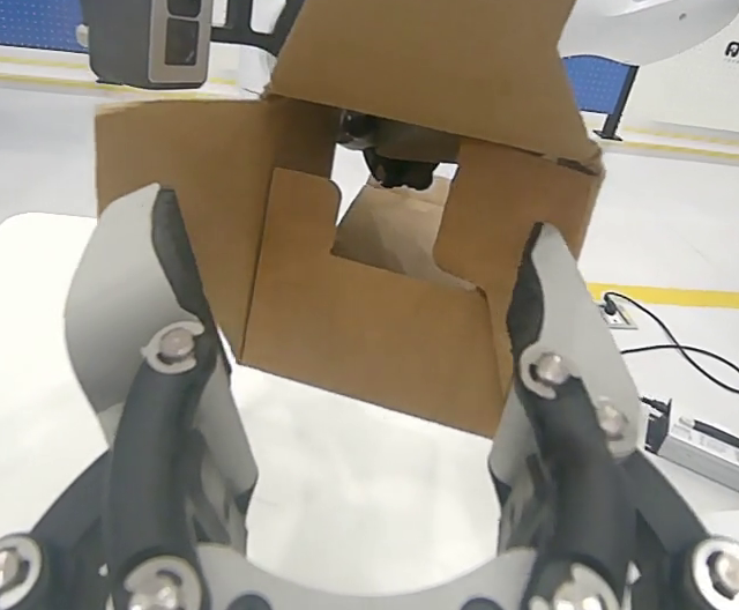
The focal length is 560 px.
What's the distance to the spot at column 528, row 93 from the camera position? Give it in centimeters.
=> 10.7 centimeters
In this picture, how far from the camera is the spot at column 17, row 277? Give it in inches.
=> 19.9 inches
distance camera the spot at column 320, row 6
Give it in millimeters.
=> 104 millimeters
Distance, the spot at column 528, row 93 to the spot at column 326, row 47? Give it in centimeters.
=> 4.3 centimeters
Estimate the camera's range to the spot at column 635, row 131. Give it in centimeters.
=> 339.5 centimeters
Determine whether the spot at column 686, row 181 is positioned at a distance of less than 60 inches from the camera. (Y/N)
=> N
